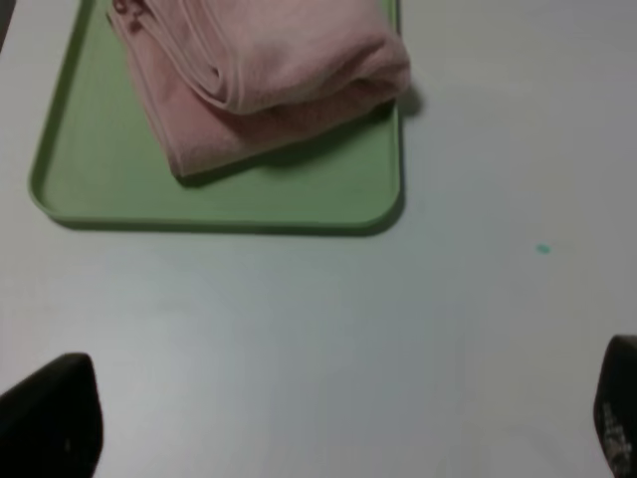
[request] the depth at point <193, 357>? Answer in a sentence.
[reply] The photo places point <193, 357> at a depth of 13.7 inches.
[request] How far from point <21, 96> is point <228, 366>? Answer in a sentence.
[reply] Between point <228, 366> and point <21, 96>, the distance is 10.1 inches.
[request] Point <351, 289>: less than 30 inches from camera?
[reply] Yes
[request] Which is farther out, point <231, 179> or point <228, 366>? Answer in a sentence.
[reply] In this photo, of point <231, 179> and point <228, 366>, the more distant one is point <231, 179>.
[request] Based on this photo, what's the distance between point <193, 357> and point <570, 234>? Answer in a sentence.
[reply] Point <193, 357> and point <570, 234> are 9.4 inches apart.
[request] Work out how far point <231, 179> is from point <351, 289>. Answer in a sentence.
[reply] A straight line from point <231, 179> to point <351, 289> would be 4.3 inches long.
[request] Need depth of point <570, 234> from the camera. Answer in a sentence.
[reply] The camera is separated from point <570, 234> by 14.8 inches.
